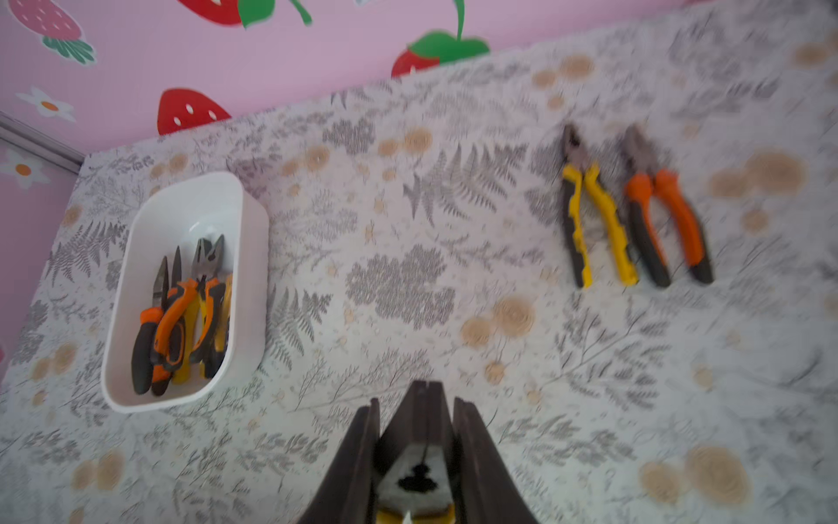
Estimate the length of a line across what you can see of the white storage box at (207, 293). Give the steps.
True size ≈ 16.7 cm
Edge pixels: (116, 290), (266, 295)
Size in the image = √((266 − 116)² + (295 − 290)²) = 150 px
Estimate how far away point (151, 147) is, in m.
0.519
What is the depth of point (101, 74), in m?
0.446
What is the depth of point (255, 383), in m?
0.341
